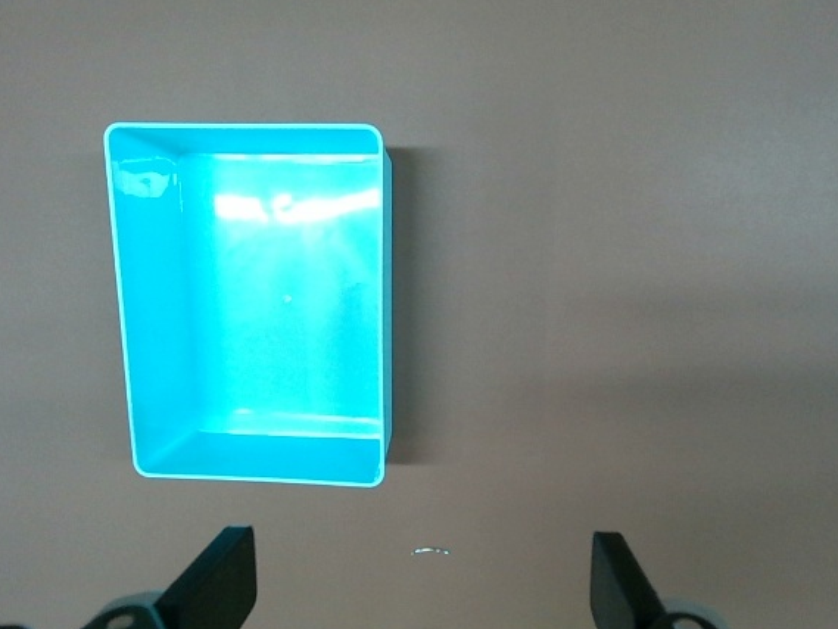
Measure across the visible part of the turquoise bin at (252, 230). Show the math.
Actual size ≈ 24.4 cm
Opposite edges: (120, 304), (389, 304)
Size in the image = 389 - 120 = 269 px
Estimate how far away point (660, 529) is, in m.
0.631
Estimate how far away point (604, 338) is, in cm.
59.4
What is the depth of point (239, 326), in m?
0.609
